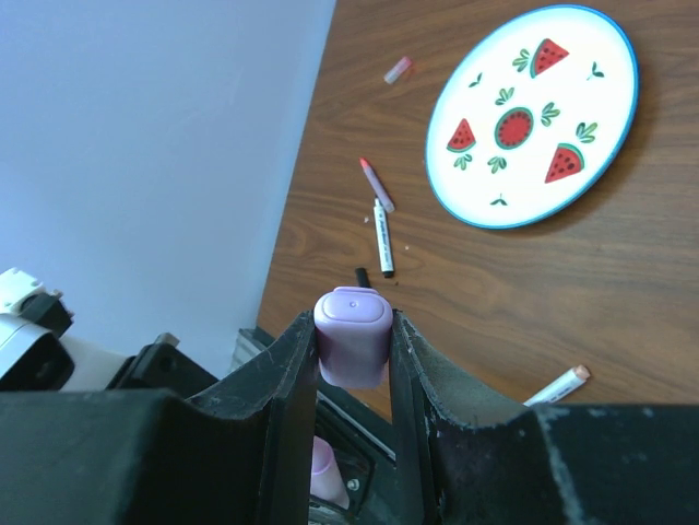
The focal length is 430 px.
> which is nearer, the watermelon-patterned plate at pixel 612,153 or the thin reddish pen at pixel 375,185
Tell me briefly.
Looks like the watermelon-patterned plate.
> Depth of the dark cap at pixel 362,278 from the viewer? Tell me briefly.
Close to 54.3 centimeters.
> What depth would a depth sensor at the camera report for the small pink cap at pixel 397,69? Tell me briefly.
Depth: 54.7 centimeters.
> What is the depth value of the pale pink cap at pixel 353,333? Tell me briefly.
Approximately 12.7 centimeters.
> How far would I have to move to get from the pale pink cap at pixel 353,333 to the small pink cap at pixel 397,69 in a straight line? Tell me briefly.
approx 50.3 centimeters
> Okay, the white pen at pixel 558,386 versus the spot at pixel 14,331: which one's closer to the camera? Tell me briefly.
Going with the spot at pixel 14,331.
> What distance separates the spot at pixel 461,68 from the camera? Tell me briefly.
Estimated at 45.1 centimeters.
